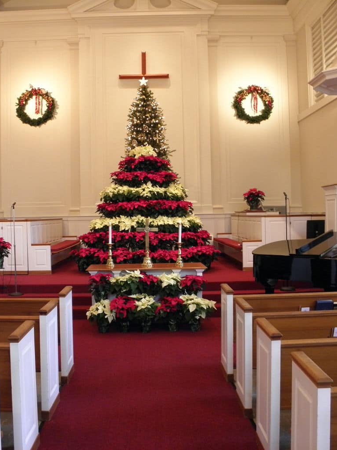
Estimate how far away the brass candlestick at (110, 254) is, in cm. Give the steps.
Opposite edges: (110, 240), (110, 269)
Real span ≈ 37.0 cm
Span in the image = 269 − 240 = 29 px
Focal length ≈ 440 px
Depth = focal length × real span / span in the image = 440 × 37.0 / 29 = 561.4 cm
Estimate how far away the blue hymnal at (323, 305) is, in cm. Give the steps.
Opposite edges: (314, 305), (333, 304)
Real span ≈ 15.7 cm
Span in the image = √((333 − 314)² + (305 − 304)²) = 19 px
Depth = focal length × real span / span in the image = 440 × 15.7 / 19 = 363.6 cm
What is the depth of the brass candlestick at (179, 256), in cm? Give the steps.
Opposite edges: (179, 241), (179, 267)
Real span ≈ 33.5 cm
Span in the image = 267 − 241 = 26 px
Depth = focal length × real span / span in the image = 440 × 33.5 / 26 = 566.9 cm
